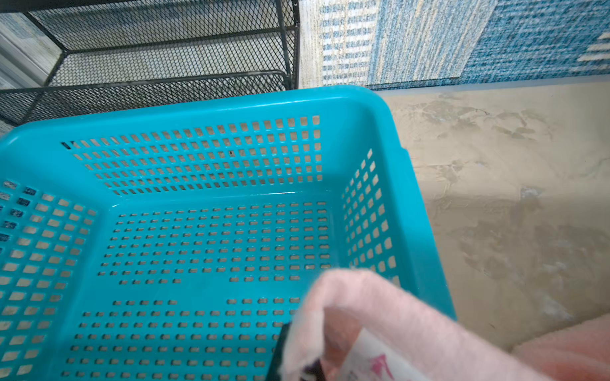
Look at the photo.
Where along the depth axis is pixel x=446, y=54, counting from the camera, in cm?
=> 30.3 cm.
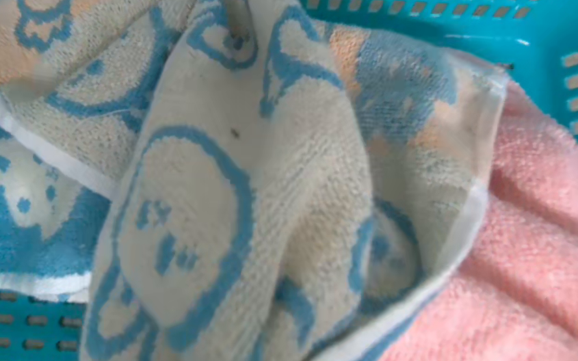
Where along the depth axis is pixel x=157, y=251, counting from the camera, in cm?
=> 10.3 cm.
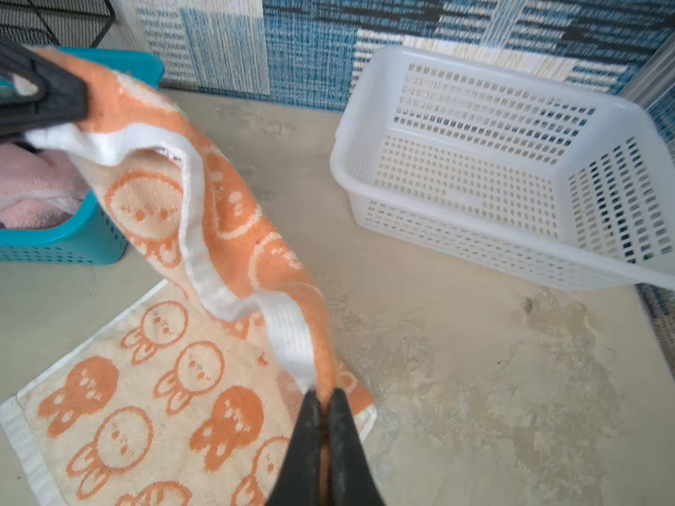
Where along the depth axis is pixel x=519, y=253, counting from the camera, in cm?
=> 30.2 cm.
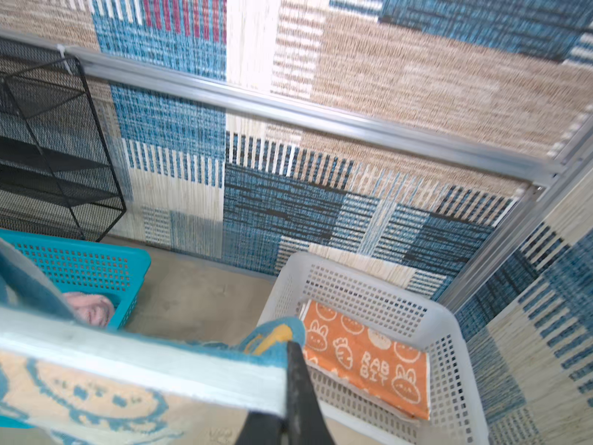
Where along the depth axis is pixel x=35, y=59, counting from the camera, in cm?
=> 38.2 cm.
